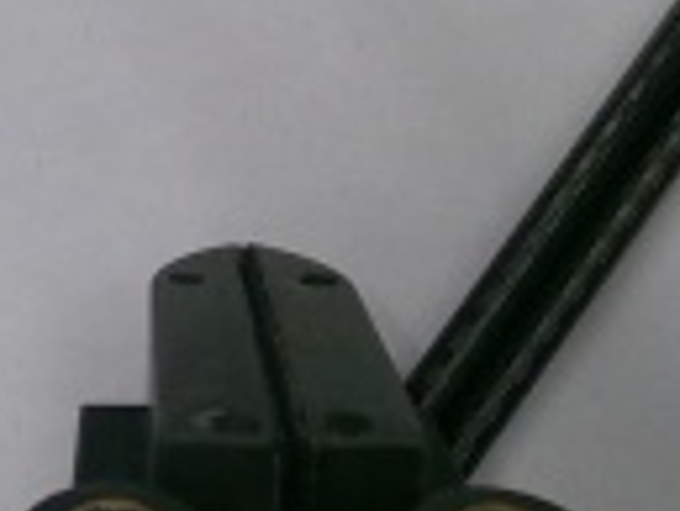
Q1. How far back from the lens is point (408, 118), in centimetres?
A1. Approximately 12.7 cm

Q2. How far from the camera would you say point (324, 471) is, in centimetres?
A2. Approximately 7.2 cm

Q3. At what distance from the camera does point (529, 413) appear, in centimetres?
A3. Approximately 11.5 cm

Q4. Judging from the image, how far is point (587, 482) from point (529, 413), in centimetres?
A4. Approximately 0.8 cm

